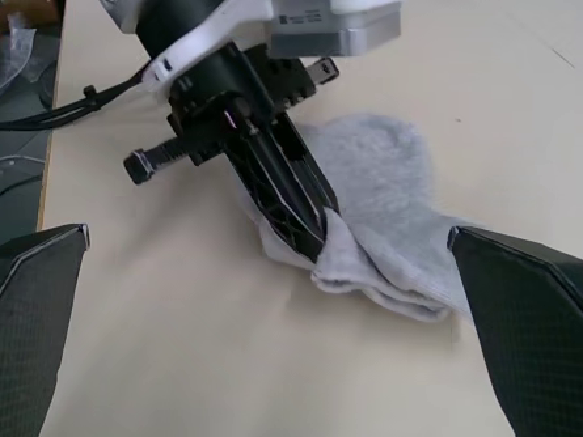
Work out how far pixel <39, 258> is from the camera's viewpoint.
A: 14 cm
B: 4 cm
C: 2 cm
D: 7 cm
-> D
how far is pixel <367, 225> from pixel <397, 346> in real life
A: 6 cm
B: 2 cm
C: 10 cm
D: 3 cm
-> A
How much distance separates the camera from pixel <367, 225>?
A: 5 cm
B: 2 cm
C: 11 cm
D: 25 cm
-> D
